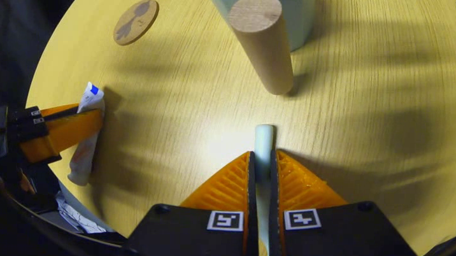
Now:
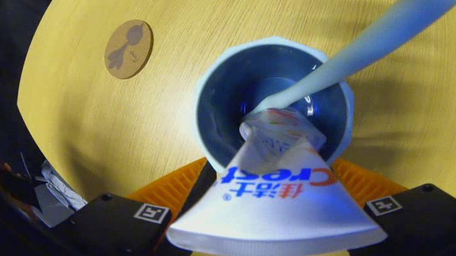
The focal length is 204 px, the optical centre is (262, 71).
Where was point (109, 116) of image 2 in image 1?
[111, 80]
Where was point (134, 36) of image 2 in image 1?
[141, 10]
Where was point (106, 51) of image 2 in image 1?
[115, 29]
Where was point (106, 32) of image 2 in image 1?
[115, 18]
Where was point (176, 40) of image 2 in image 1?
[178, 2]
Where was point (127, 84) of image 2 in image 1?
[132, 45]
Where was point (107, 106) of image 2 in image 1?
[111, 71]
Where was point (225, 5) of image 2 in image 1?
out of view
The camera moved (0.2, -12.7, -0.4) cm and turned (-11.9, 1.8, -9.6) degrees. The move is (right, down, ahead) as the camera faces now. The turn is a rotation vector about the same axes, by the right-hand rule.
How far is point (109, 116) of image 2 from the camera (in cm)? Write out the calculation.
In image 1: (111, 80)
Lens distortion: too large to triangulate
Estimated depth ≈ 19.9 cm
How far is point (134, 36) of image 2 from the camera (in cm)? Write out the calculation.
In image 1: (141, 10)
Lens distortion: too large to triangulate
Estimated depth ≈ 21.6 cm
